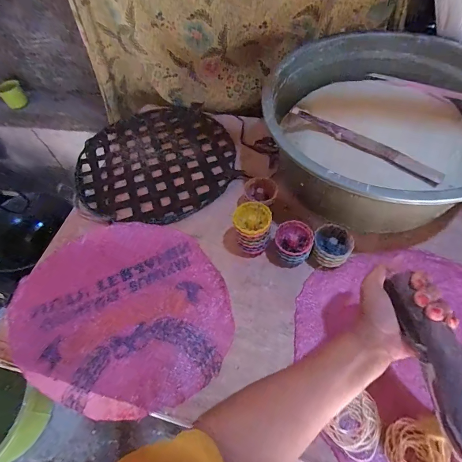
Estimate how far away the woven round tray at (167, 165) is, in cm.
72.0
